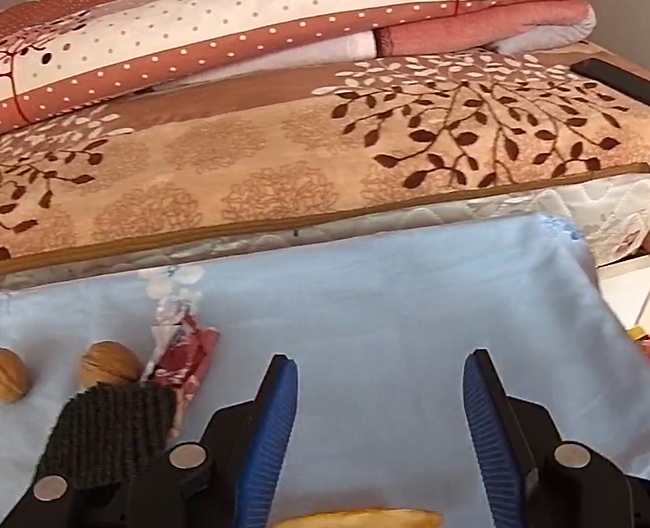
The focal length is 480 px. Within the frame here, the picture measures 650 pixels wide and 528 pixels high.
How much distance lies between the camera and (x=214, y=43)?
542mm

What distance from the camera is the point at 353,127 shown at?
0.472 m

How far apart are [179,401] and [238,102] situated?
1.288 feet

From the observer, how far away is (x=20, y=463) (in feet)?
0.722

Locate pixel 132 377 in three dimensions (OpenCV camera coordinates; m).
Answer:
(-0.107, 0.063, 0.246)

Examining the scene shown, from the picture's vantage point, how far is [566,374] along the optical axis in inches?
9.50

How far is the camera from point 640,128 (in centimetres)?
45.6

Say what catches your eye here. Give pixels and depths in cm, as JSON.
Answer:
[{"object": "light blue cloth", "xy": [394, 306], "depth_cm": 29.8}, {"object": "leaf-patterned blanket", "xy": [300, 150], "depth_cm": 45.0}, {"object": "black phone", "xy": [624, 83], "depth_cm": 52.1}, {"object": "red wrapper", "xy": [183, 352], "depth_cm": 26.3}]

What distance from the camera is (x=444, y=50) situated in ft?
2.028

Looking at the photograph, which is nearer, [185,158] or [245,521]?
[245,521]

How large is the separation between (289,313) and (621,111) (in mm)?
467

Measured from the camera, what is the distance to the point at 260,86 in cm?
55.9

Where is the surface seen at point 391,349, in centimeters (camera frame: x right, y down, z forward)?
(3.8, 4.9, 27.4)

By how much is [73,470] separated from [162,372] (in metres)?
0.078

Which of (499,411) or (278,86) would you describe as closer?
(499,411)

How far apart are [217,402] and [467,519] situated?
144mm

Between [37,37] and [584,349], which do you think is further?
[37,37]

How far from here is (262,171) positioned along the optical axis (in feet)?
1.420
